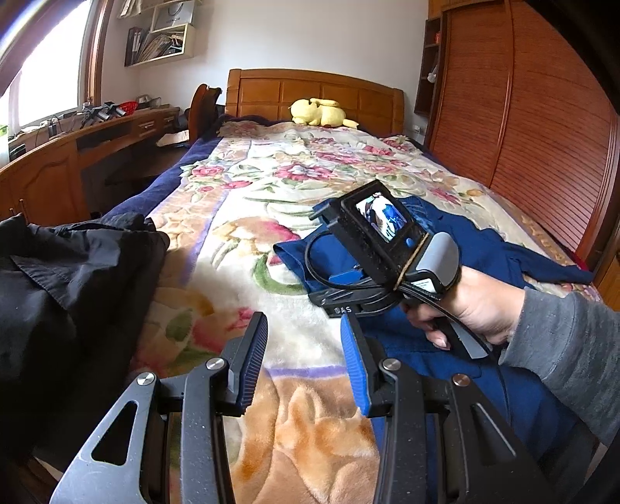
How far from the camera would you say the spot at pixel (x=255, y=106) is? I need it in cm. 145.2
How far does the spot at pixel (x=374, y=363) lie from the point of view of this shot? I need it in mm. 79
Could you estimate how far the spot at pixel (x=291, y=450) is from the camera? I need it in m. 0.132
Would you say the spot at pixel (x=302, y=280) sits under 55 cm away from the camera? yep
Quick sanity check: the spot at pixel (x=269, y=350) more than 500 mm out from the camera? nope
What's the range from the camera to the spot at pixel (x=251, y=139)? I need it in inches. 44.0
